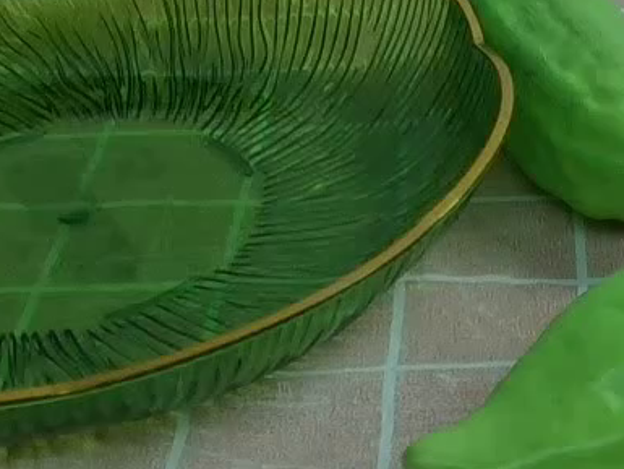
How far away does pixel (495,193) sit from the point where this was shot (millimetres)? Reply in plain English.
Relative to the camera, pixel (495,193) sits at a depth of 419 mm.
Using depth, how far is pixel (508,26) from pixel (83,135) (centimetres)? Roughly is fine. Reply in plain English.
Pixel (508,26) and pixel (83,135) are 14 cm apart.
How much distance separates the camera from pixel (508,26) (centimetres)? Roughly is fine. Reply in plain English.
Relative to the camera, pixel (508,26) sits at a depth of 41 cm.
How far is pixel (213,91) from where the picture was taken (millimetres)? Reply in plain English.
The distance between the lens and pixel (213,91) is 472 mm.
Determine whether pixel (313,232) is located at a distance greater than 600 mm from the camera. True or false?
false
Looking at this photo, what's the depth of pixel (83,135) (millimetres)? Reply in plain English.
The estimated depth of pixel (83,135) from the camera is 465 mm.
